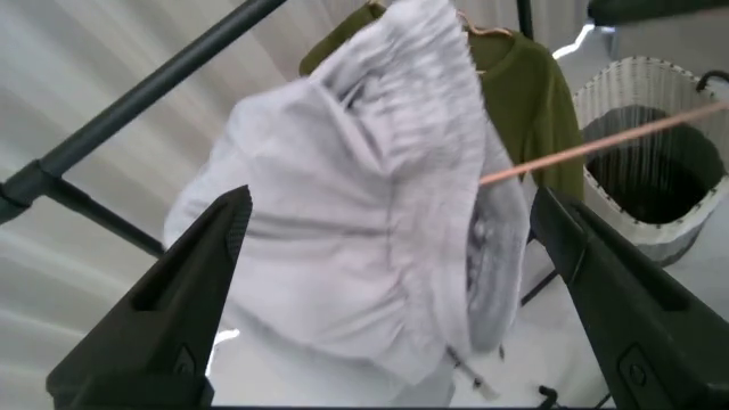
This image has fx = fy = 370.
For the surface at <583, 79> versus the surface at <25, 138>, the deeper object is the surface at <583, 79>.
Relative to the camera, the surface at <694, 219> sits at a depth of 30.3 in.
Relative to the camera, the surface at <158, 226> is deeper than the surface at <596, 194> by 14.2 in.
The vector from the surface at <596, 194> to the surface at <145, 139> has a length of 46.3 in.
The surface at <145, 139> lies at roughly 41.2 in from the camera.
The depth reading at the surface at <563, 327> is 44.5 in.
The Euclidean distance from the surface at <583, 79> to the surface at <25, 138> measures 79.0 in.
